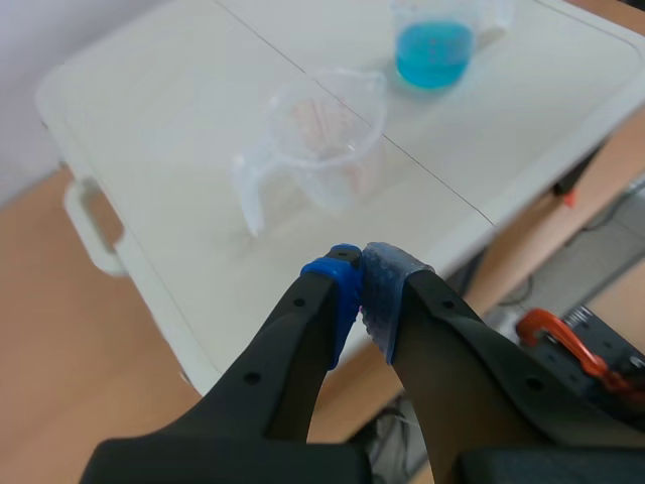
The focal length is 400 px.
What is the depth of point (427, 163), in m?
0.370
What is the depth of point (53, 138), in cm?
44.6
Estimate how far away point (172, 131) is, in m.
0.432
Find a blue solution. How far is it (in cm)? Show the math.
Position in the image: (433, 49)
Endpoints: (396, 54), (471, 54)
Size in the image = 471 - 396 = 75 px
Real size ~ 7.2 cm
Depth = focal length * real size / size in the image = 400 * 7.2 / 75 = 38.4 cm
